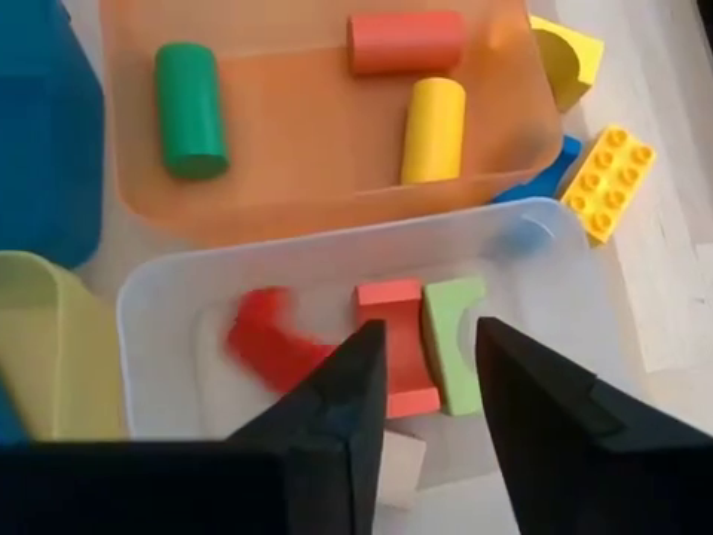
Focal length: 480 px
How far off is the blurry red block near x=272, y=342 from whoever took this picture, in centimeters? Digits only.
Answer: 23.0
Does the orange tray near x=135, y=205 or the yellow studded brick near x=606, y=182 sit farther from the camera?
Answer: yellow studded brick
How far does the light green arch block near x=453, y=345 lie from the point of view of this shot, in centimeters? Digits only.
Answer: 21.9
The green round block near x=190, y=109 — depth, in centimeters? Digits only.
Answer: 23.6
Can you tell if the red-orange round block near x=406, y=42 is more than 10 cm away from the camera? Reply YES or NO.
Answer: YES
